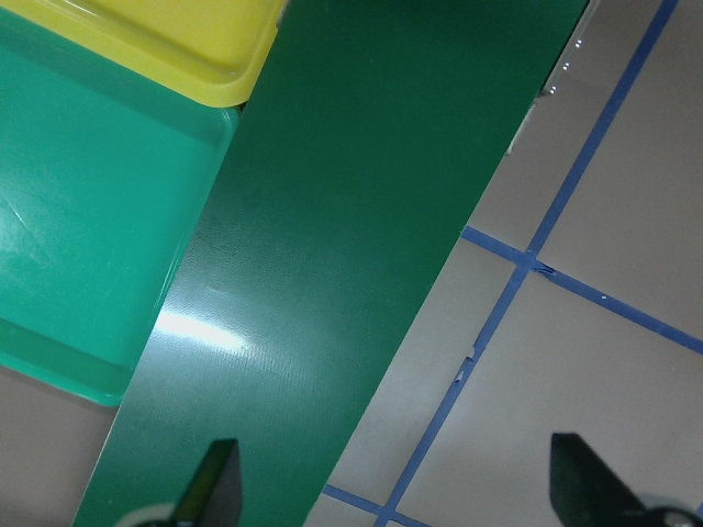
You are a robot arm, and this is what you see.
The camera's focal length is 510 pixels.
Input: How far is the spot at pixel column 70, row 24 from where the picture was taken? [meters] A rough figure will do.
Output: 0.32 m.
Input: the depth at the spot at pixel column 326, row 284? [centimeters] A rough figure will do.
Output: 32 cm.
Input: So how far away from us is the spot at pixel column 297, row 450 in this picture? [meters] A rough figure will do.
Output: 0.34 m.
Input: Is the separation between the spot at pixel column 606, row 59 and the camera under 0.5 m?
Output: Yes.
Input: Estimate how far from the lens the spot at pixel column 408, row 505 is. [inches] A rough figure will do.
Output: 17 in.
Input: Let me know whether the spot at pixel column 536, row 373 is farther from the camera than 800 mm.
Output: No.
